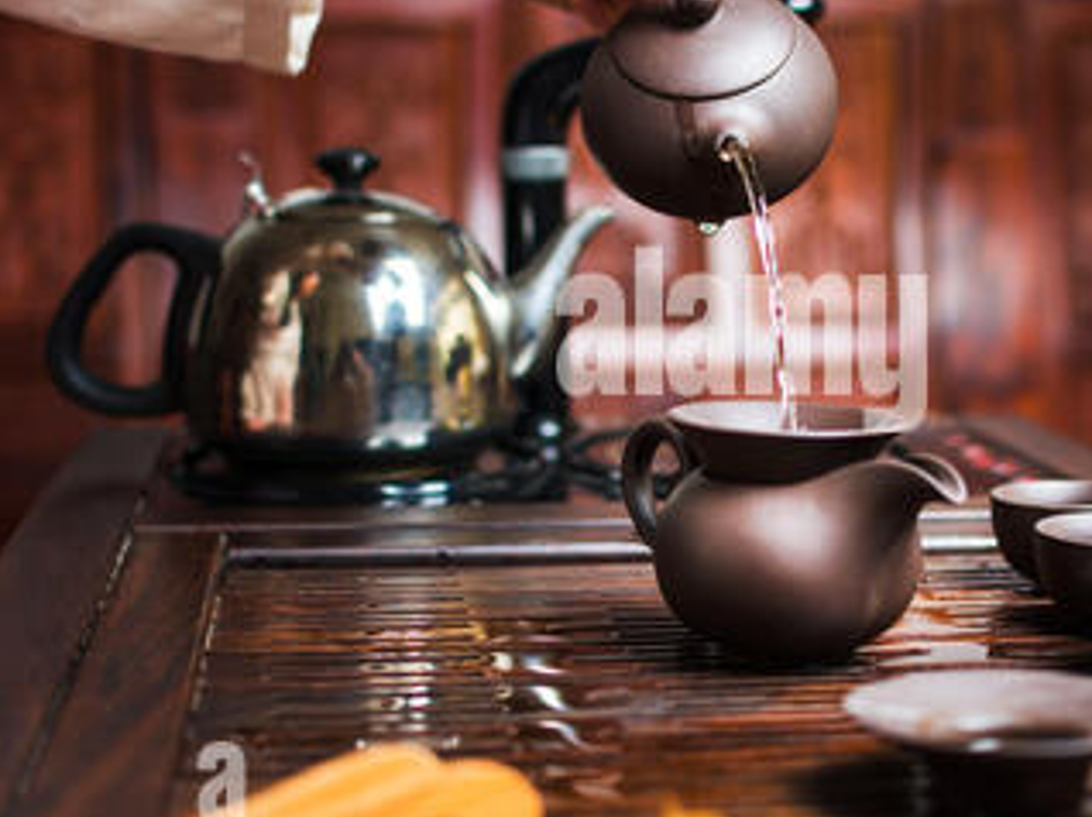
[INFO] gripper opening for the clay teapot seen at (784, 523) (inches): 3.7
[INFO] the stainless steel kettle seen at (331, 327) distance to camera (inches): 45.6
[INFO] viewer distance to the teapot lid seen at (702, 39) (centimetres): 92.3
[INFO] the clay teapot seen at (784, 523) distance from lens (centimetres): 85.4
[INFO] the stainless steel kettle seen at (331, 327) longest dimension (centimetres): 22.2
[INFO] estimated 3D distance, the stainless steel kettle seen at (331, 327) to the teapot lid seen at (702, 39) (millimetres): 302
